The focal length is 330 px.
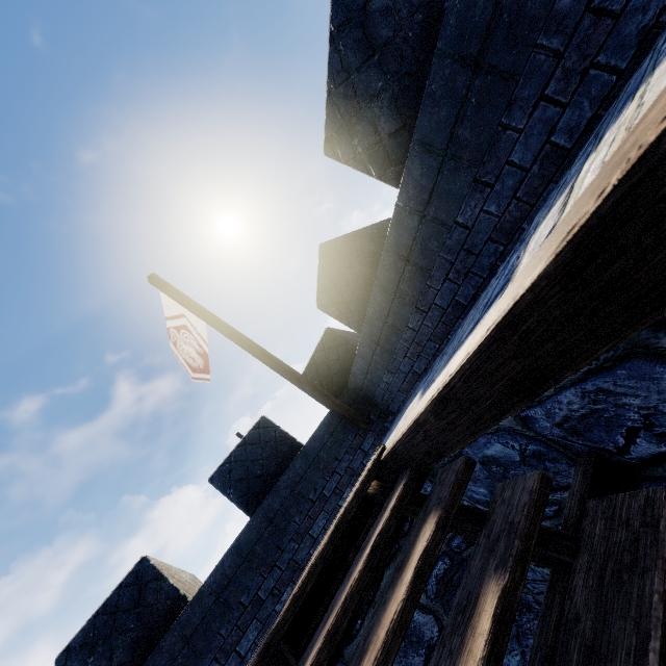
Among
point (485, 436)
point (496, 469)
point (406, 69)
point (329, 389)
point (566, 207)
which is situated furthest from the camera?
point (329, 389)

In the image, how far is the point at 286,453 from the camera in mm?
5668

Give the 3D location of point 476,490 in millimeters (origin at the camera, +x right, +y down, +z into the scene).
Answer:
(1036, 1141, 2410)

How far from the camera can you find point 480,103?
2.06m

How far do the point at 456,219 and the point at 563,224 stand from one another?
2.12 metres

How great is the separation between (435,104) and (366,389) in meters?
4.31

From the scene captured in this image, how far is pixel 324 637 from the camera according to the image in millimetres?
1431

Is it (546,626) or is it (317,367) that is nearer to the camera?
(546,626)

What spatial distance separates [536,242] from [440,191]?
1.45 m

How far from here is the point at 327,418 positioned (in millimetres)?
5762

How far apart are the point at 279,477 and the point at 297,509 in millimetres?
652

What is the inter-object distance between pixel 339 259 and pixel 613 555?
12.1 ft

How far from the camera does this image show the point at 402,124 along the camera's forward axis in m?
2.68

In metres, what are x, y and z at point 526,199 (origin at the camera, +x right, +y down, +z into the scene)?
(1.32, -0.92, 2.28)

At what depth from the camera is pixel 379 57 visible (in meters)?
2.46

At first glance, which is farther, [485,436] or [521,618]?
[521,618]

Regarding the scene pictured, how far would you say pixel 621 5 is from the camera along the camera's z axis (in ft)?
4.97

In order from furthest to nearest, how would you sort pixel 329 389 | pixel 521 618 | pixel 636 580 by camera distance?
pixel 329 389
pixel 521 618
pixel 636 580

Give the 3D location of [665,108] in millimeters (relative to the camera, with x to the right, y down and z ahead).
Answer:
(476, -321, 476)

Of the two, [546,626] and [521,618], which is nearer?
[546,626]

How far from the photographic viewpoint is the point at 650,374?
106 centimetres

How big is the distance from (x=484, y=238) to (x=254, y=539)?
4.82 metres

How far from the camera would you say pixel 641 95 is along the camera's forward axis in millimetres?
1006
